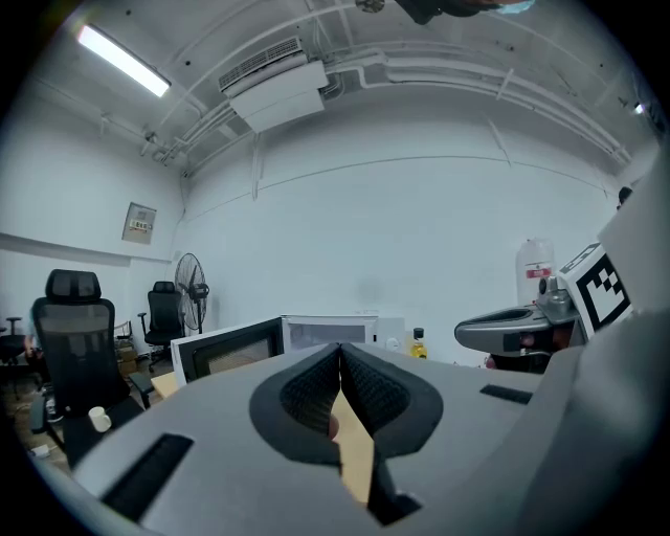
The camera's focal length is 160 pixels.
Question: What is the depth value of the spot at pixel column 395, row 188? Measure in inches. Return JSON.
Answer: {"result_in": 45.3}

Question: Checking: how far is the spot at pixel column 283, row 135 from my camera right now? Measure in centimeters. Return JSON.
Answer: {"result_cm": 153.2}

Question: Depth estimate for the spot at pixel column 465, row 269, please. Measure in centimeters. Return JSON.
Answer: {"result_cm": 95.6}

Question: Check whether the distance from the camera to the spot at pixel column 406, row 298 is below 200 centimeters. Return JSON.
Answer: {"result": true}

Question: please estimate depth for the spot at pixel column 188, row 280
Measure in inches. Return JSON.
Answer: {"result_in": 46.5}

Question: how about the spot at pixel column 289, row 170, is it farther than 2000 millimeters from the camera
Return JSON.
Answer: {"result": false}

